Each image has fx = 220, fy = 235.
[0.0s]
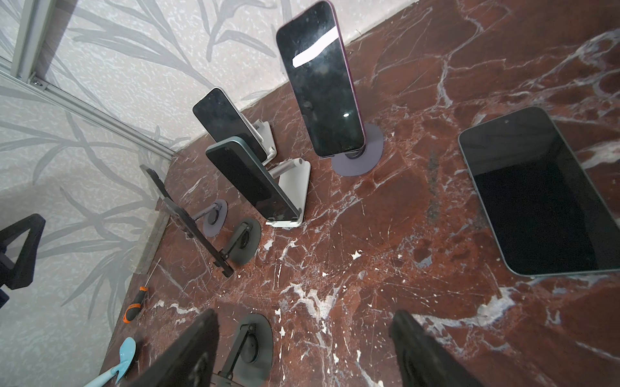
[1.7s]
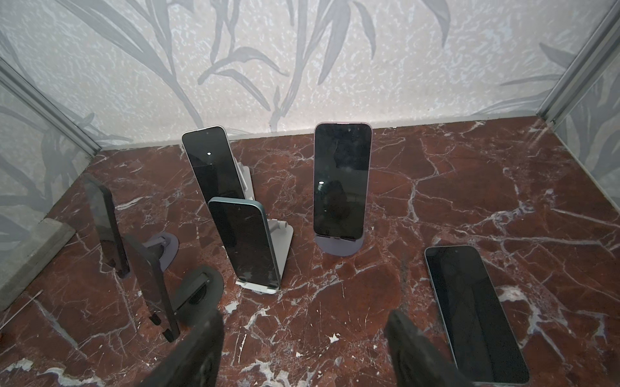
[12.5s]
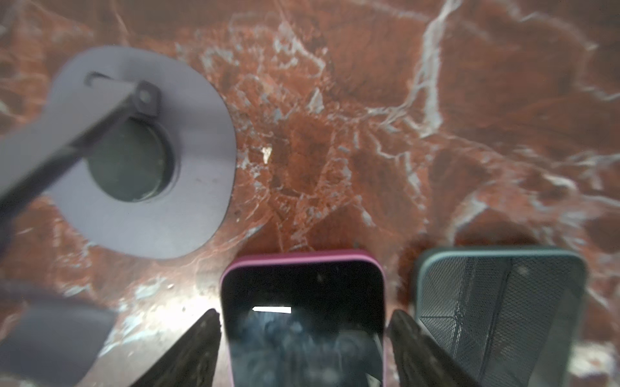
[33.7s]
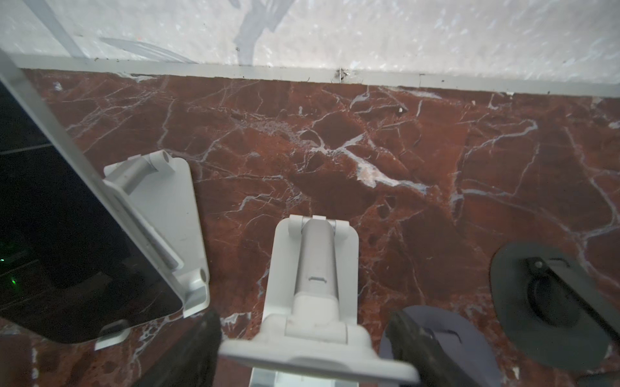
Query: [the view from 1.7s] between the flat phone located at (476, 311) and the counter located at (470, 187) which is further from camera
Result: The counter.
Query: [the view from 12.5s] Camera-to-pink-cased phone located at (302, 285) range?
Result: 9.3 centimetres.
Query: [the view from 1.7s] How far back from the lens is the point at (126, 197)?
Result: 52.1 centimetres.
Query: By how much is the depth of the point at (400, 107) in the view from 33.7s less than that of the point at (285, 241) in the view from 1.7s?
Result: 14.6 centimetres.
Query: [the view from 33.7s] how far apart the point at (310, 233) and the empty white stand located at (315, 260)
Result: 2.4 centimetres.
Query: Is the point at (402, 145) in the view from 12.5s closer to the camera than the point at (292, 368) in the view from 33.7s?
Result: No.
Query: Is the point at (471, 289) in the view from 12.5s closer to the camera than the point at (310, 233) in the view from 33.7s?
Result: Yes.
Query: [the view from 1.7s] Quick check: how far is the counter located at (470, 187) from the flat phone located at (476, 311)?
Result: 19.6 centimetres.
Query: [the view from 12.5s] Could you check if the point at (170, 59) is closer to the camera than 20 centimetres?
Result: Yes.
